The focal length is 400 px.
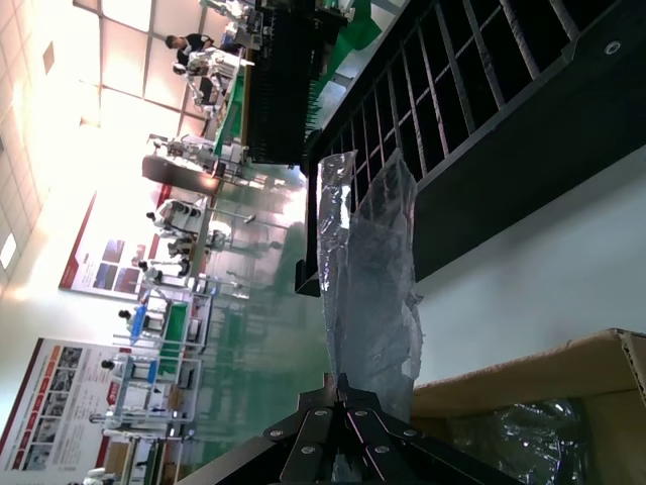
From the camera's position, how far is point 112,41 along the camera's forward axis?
21.256ft

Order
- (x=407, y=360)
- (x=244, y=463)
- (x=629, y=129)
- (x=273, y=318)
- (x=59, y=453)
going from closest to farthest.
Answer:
1. (x=244, y=463)
2. (x=407, y=360)
3. (x=629, y=129)
4. (x=273, y=318)
5. (x=59, y=453)

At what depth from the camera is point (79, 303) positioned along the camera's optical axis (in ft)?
21.749

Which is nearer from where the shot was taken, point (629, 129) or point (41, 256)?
point (629, 129)

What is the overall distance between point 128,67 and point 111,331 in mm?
4542

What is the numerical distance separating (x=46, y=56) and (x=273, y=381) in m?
5.916

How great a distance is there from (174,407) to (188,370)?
57.1cm

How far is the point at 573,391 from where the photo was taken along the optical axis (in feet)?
1.014

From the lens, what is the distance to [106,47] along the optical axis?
6528 millimetres

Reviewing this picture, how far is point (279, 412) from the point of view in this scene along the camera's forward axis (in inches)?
119.34

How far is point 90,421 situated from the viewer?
5.861m

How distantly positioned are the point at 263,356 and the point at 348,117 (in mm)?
3291

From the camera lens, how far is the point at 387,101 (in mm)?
603

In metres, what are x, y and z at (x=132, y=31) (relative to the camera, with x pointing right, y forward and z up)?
(-3.061, 6.393, 3.405)

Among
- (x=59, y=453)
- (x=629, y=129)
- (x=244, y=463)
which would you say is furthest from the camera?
(x=59, y=453)

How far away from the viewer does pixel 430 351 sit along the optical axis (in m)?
0.541

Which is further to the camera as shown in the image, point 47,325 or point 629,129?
point 47,325

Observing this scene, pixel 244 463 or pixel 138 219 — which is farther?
pixel 138 219

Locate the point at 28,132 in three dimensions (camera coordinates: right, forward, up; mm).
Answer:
(-4345, 5835, 1606)

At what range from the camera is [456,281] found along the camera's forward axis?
0.532 m

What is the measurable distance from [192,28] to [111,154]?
2816 mm

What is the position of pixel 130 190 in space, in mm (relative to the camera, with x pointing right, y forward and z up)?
(-3591, 7465, 951)

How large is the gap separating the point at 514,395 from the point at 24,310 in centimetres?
780.5
